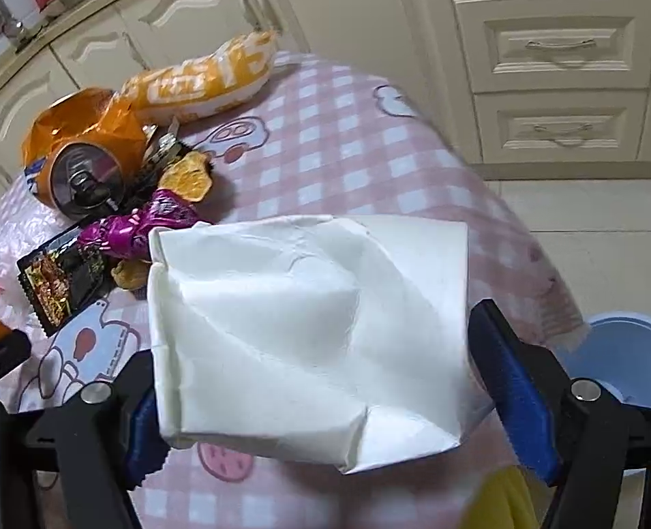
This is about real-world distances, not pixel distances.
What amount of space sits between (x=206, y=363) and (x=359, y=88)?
0.689 ft

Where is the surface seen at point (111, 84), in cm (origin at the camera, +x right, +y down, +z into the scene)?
(-67.8, -53.2, 110.5)

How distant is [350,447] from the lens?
0.087m

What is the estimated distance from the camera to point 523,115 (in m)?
0.811

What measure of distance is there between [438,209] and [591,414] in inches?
4.76

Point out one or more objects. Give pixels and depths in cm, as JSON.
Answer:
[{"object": "blue bin", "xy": [632, 358], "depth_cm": 55.3}, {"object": "crumpled white paper carton", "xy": [306, 331], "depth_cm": 9.7}]

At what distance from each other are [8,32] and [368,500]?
204.4cm

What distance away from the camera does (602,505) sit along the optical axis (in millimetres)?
48

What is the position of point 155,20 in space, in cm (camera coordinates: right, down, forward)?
(-43.4, -58.6, 85.3)

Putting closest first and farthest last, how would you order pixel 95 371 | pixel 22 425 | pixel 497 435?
pixel 22 425
pixel 497 435
pixel 95 371

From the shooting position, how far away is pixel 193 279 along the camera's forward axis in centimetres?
10.5

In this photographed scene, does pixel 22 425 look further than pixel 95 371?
No

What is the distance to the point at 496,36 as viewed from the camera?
667mm

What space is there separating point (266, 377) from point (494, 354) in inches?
2.11

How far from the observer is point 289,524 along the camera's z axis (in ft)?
0.409

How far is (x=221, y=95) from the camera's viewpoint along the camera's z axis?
0.884ft

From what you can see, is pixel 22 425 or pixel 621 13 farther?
pixel 621 13

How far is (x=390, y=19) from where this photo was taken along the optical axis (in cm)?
71.1
